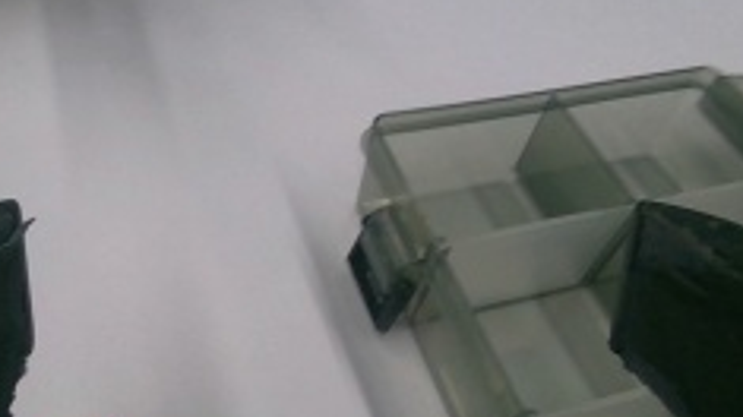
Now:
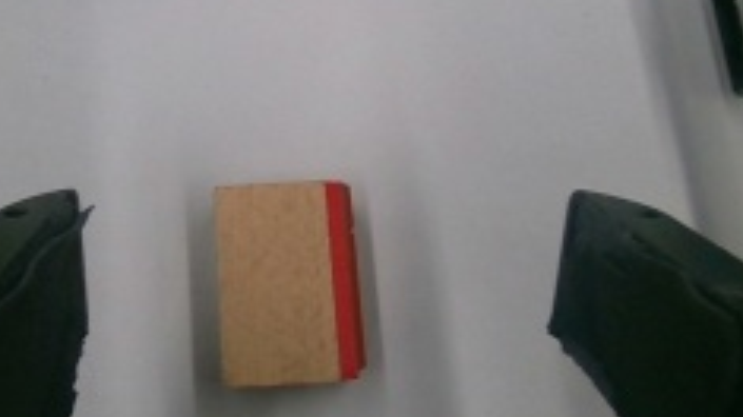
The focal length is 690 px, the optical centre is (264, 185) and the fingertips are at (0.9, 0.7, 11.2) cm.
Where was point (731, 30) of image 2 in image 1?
[366, 290]
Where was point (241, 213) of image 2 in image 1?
out of view
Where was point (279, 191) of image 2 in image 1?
out of view
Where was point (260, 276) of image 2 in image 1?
out of view
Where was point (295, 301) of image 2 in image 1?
out of view
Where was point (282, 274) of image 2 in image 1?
out of view
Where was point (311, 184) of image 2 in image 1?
out of view
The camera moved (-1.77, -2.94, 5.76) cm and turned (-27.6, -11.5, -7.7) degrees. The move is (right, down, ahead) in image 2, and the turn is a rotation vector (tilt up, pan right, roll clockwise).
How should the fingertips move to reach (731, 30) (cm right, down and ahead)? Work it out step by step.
Same point in image 1: (366, 290)
Lens distortion: small
Corrected for the turn = (366, 290) rotated by (27.6, 11.5, 7.7) degrees = (531, -31)
Shift in x = 531 - 731 = -200 px
Pixels from centre = 531 - 264 = 267 px
Depth = (focal length * move right - pixels from centre * move ahead) / shift = (690 * (-1.77) - 267 * 5.76) / (-200) = (-1221.3 - 1537.92) / (-200) = -2759.22 / (-200) = 13.8 cm
Right of the camera: about 9.5 cm
Down from the camera: about -3.2 cm
From the fingertips = (right, down, depth) - fingertips = (9.5, -3.2, 13.8) - (0.9, 0.7, 11.2) = (8.6, -3.9, 2.6) cm
Would the fingertips close on that exact spot? no
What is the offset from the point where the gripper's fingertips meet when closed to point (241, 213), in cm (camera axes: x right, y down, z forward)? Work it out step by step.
Same point in image 1: out of view, so can't triangulate
Depth by eye: about 12.6 cm
Right of the camera = (x - centre x) * depth / focal length = (241 - 264) * 12.6 / 690 = -0.4 cm
Down from the camera = (y - centre y) * depth / focal length = (213 - 185) * 12.6 / 690 = 0.5 cm
From the fingertips = (right, down, depth) - fingertips = (-0.4, 0.5, 12.6) - (0.9, 0.7, 11.2) = (-1.3, -0.2, 1.4) cm
Would the fingertips close on that exact spot? maybe
